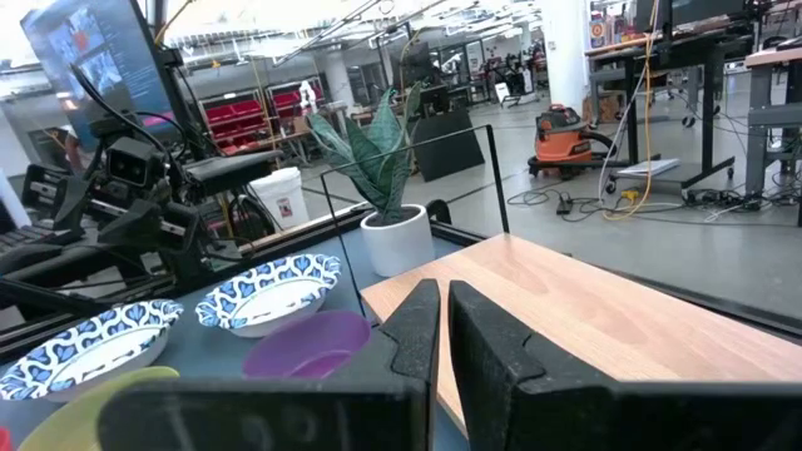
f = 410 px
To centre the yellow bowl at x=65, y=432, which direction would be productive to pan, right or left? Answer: left
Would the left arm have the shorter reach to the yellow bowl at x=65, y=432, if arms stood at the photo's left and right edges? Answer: yes
